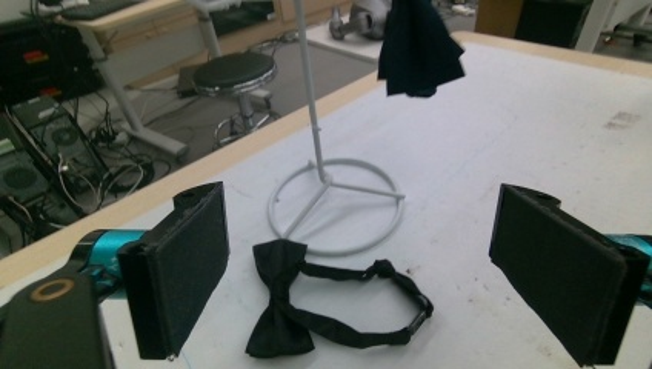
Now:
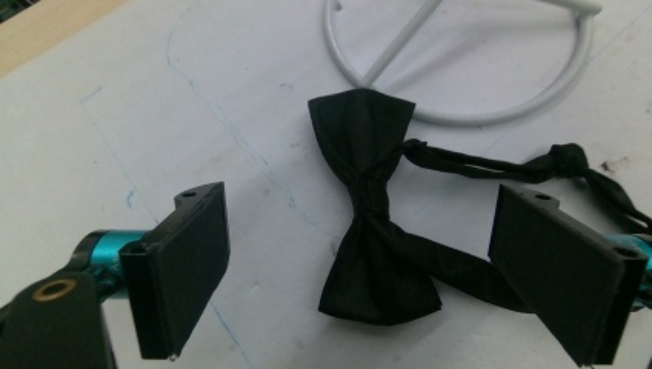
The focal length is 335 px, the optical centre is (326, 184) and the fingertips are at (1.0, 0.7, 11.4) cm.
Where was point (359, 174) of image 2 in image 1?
[272, 278]
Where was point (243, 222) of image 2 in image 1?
[211, 312]
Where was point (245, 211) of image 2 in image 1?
[213, 306]
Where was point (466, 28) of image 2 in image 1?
[341, 208]
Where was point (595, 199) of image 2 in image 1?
[401, 289]
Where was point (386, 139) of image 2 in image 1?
[290, 261]
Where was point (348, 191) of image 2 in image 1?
[268, 289]
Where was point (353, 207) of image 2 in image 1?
[269, 296]
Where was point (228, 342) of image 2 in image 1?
out of view
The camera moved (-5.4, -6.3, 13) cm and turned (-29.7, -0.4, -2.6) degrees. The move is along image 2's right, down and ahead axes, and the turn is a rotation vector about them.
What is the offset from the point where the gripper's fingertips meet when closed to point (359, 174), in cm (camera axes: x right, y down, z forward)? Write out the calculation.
In image 1: (272, 278)
Lens distortion: small
Corrected for the turn = (272, 278) rotated by (29.7, 0.4, 2.6) degrees = (275, 98)
Shift in x = 275 − 359 = -84 px
Pixels from centre = 275 − 326 = -51 px
Depth = (focal length × move right − pixels from centre × move ahead) / shift = (335 × (-5.4) − (-51) × 13) / (-84) = (-1809 − (-663)) / (-84) = -1146 / (-84) = 13.6 cm
Right of the camera = (x − centre x) × depth / focal length = (359 − 326) × 13.6 / 335 = 1.3 cm
Down from the camera = (y − centre y) × depth / focal length = (174 − 184) × 13.6 / 335 = -0.4 cm
From the fingertips = (right, down, depth) − fingertips = (1.3, -0.4, 13.6) − (1.0, 0.7, 11.4) = (0.3, -1.1, 2.2) cm
Between the fingers? no
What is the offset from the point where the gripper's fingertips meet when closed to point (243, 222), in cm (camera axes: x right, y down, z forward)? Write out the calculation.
In image 1: (211, 312)
Lens distortion: small
Corrected for the turn = (211, 312) rotated by (29.7, 0.4, 2.6) degrees = (218, 127)
Shift in y = 127 − 222 = -95 px
Pixels from centre = 127 − 184 = -57 px
Depth = (focal length × move down − pixels from centre × move ahead) / shift = (335 × (-6.3) − (-57) × 13) / (-95) = (-2110.5 − (-741)) / (-95) = -1369.5 / (-95) = 14.4 cm
Right of the camera = (x − centre x) × depth / focal length = (243 − 326) × 14.4 / 335 = -3.6 cm
Down from the camera = (y − centre y) × depth / focal length = (222 − 184) × 14.4 / 335 = 1.6 cm
From the fingertips = (right, down, depth) − fingertips = (-3.6, 1.6, 14.4) − (1.0, 0.7, 11.4) = (-4.6, 0.9, 3.0) cm
Between the fingers? no
